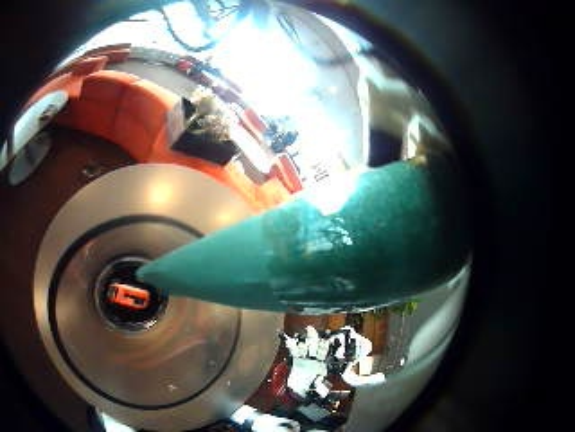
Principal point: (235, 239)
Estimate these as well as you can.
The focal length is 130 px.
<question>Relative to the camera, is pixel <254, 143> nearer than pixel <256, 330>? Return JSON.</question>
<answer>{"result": false}</answer>
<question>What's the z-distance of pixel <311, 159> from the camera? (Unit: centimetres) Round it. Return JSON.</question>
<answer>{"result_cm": 364}</answer>
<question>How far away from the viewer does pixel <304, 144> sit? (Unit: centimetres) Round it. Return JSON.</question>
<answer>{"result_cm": 342}</answer>
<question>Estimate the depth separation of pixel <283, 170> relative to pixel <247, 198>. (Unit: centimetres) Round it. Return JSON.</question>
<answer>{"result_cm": 200}</answer>
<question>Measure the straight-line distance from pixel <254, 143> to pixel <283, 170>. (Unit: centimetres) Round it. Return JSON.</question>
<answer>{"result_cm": 120}</answer>
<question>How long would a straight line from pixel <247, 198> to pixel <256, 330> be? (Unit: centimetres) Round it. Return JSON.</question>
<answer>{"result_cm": 78}</answer>
